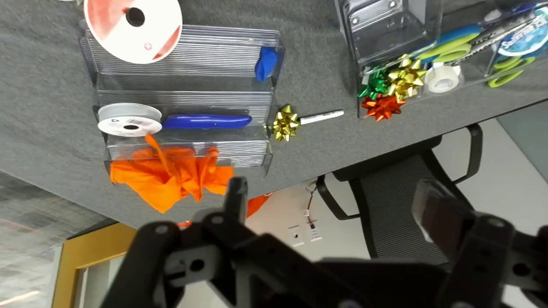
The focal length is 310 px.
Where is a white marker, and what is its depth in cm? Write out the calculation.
Pixel: (322, 116)
Endpoints: (299, 121), (344, 111)
Size in the image = √((344 - 299)² + (121 - 111)²) = 46 px
Physical size ≈ 9.0 cm
Distance from the camera = focal length · physical size / size in the image = 310 · 9.0 / 46 = 60.7 cm
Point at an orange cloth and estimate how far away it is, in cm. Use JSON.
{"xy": [171, 176], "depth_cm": 47.0}
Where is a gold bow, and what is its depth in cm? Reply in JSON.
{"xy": [286, 123], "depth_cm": 58.5}
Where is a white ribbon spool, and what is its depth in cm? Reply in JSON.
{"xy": [129, 121], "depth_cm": 43.7}
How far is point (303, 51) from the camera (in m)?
0.482
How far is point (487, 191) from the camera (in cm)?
159.8
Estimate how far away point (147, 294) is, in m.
0.080
